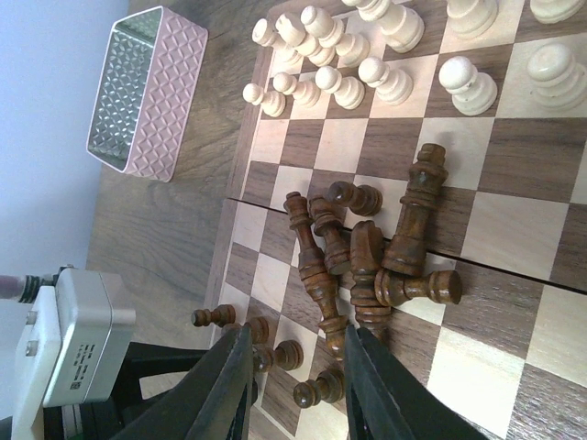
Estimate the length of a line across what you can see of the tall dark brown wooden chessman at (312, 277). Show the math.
Physical size ≈ 1.4 cm
Edges: (302, 281), (327, 272)
Size in the image = √((327 - 302)² + (281 - 272)²) = 27 px
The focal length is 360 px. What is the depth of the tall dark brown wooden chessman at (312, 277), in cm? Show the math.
Depth = focal length · physical size / size in the image = 360 · 1.4 / 27 = 18.7 cm
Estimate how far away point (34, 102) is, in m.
0.57
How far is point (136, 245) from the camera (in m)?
0.44
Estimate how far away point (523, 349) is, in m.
0.12
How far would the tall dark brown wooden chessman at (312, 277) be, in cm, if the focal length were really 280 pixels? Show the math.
Depth = focal length · physical size / size in the image = 280 · 1.4 / 27 = 14.5 cm
